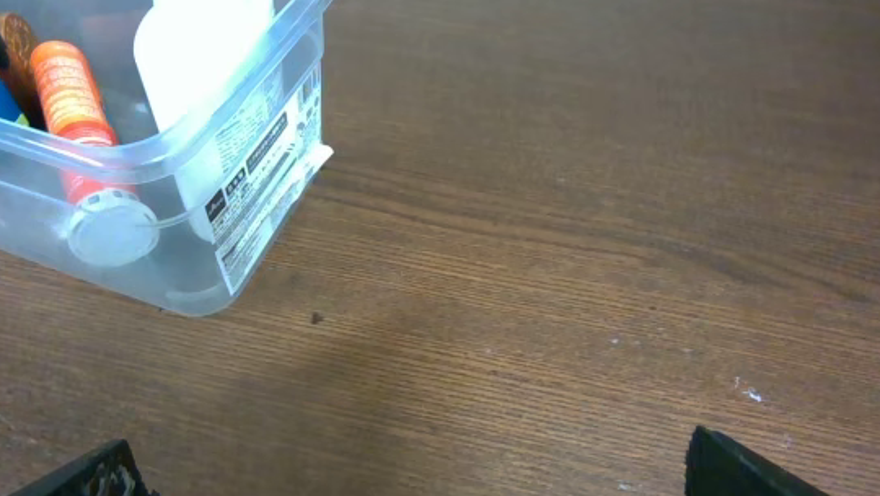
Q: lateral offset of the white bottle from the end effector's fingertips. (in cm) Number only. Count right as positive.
-5.9
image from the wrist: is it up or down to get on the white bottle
up
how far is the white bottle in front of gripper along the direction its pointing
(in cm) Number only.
11.4
